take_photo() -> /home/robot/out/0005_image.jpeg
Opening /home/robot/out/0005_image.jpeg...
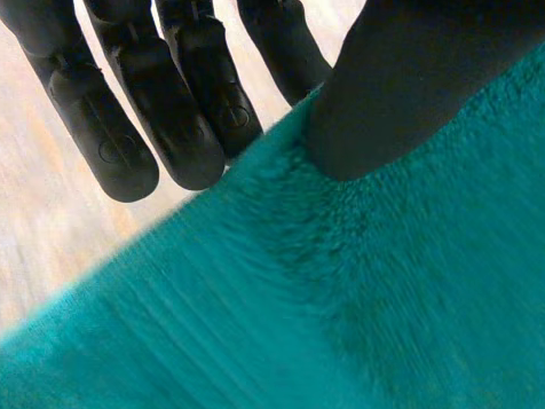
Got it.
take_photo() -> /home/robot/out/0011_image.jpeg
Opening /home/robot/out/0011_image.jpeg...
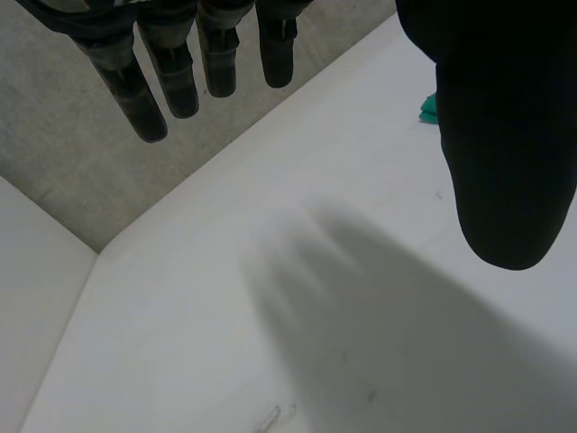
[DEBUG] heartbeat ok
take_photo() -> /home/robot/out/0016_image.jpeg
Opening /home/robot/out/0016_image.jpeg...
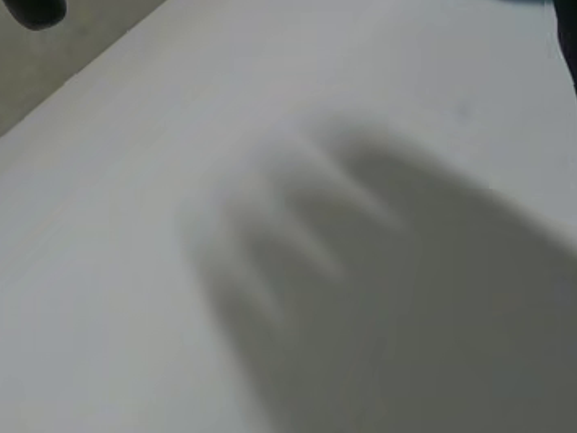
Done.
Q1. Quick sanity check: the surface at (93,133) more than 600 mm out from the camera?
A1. No.

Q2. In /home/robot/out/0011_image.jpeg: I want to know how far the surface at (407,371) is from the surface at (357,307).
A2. 45 mm

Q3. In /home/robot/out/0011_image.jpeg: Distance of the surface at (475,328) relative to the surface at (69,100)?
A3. Around 672 mm.

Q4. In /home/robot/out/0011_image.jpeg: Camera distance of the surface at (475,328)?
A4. About 142 mm.

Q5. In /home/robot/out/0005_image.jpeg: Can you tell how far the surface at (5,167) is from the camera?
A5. Around 607 mm.

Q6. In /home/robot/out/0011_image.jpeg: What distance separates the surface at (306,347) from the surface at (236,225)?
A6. It comes to 198 mm.

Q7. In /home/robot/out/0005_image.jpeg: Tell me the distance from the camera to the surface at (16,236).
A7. About 593 mm from the camera.

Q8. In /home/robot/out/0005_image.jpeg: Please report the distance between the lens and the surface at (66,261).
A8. I'd say 592 mm.

